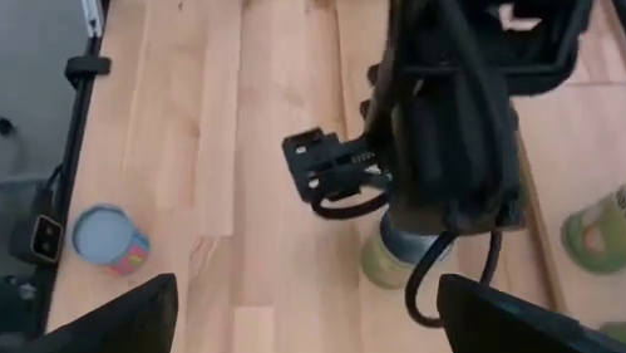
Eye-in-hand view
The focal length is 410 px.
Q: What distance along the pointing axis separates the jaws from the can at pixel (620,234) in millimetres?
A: I'd say 217mm.
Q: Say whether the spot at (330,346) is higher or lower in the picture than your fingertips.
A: In the picture, the spot at (330,346) appears lower than the fingertips.
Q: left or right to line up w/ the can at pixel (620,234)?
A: I'm going with right.
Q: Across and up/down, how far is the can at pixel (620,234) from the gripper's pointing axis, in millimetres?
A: It's 275mm to the right and 74mm down.
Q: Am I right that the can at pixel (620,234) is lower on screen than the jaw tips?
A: No.
